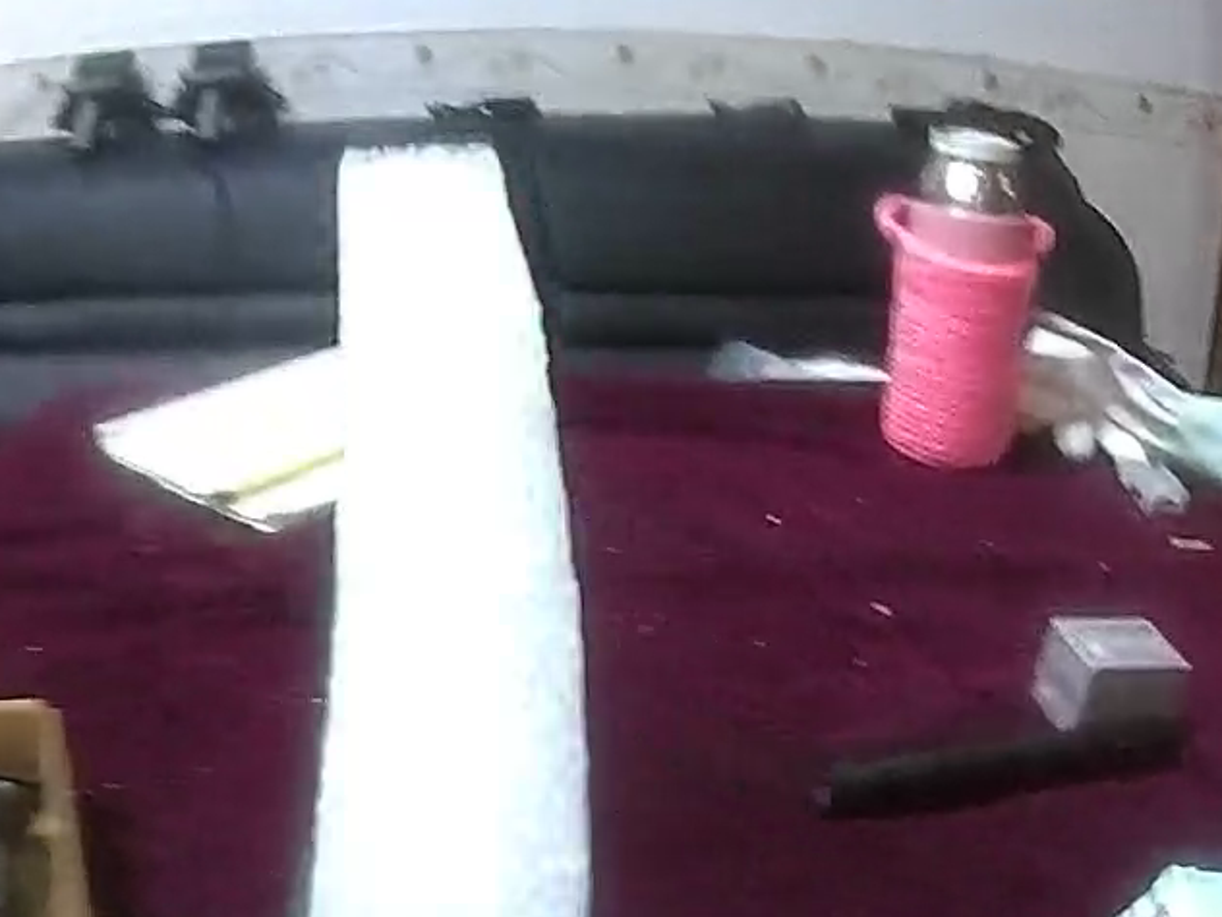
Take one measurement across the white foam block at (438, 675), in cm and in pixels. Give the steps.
Physical size ≈ 1.8 cm
Opposite edges: (325, 670), (584, 683)
Apparent size = √((584 - 325)² + (683 - 670)²) = 259 px
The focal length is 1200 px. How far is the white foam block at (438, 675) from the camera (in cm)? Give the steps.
Depth = focal length · physical size / apparent size = 1200 · 1.8 / 259 = 8.3 cm
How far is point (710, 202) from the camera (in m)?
1.53
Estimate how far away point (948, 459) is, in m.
0.62
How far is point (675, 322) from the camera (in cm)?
153.9
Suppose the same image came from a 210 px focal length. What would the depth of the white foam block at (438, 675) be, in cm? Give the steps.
Depth = focal length · physical size / apparent size = 210 · 1.8 / 259 = 1.5 cm
